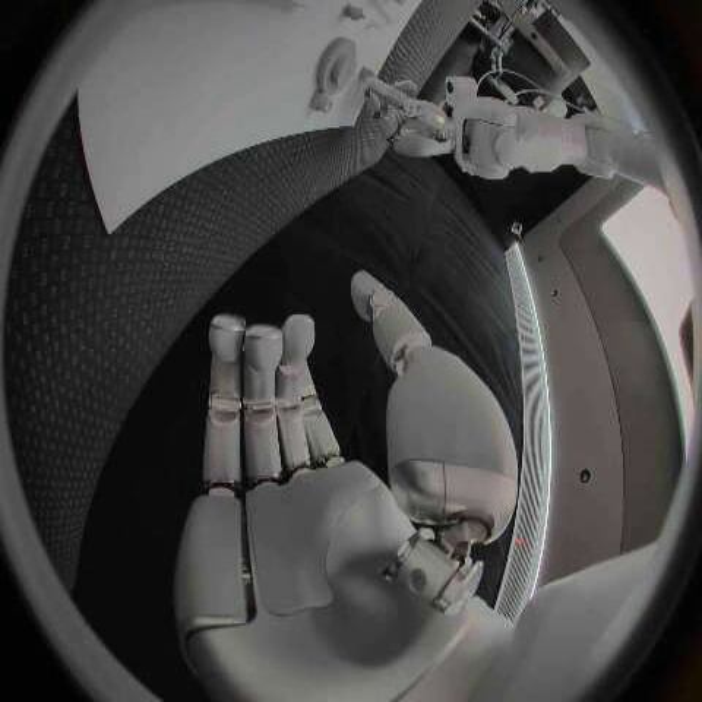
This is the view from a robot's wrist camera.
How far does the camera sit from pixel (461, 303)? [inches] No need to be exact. Around 42 inches.
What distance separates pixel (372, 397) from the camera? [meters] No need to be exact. Around 0.64 meters.
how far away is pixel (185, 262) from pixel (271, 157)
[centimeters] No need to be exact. Around 13 centimeters.
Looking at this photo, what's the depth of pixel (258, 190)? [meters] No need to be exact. Around 0.20 meters.
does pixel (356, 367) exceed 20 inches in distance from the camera Yep.
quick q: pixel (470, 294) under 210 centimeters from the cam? Yep.
